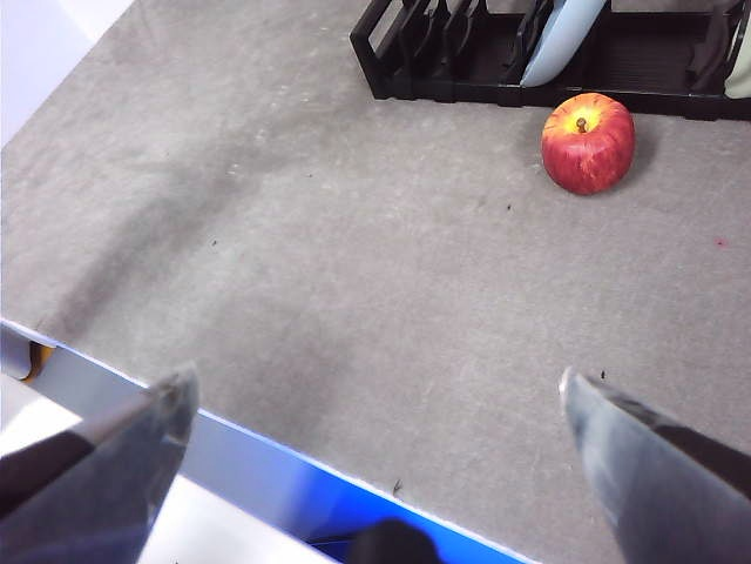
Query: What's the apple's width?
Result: 71 mm.
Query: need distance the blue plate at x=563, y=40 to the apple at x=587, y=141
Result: 79 mm.
